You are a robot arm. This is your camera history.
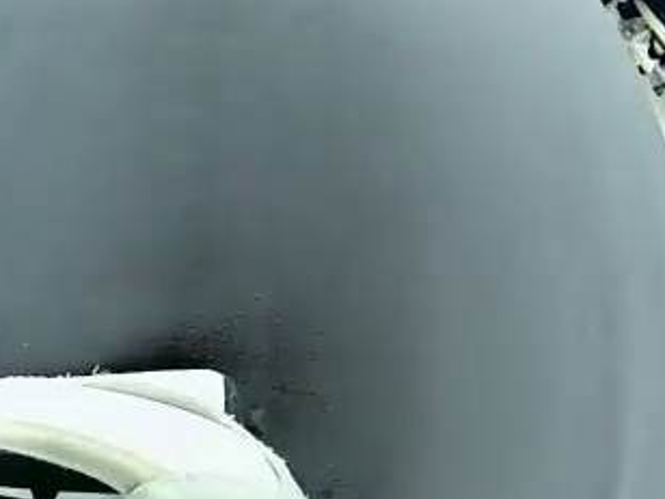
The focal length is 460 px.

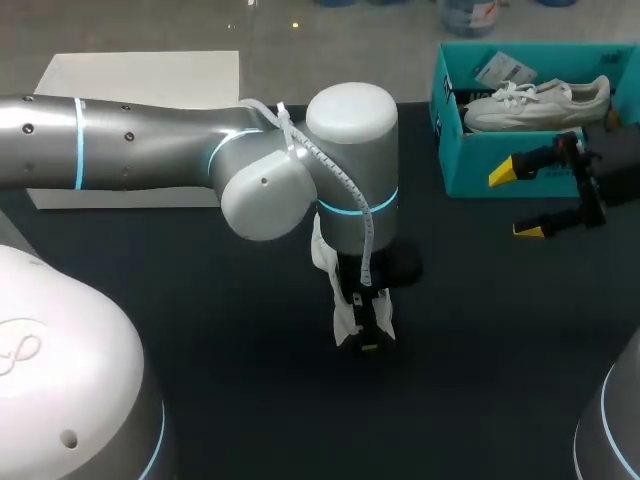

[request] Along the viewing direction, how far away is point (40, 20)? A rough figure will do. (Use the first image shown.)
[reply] It's roughly 0.17 metres from the lens.
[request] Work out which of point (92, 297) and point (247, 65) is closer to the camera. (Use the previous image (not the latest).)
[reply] Closer: point (92, 297)
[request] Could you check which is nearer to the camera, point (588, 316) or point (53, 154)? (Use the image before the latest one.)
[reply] Point (53, 154), I think.
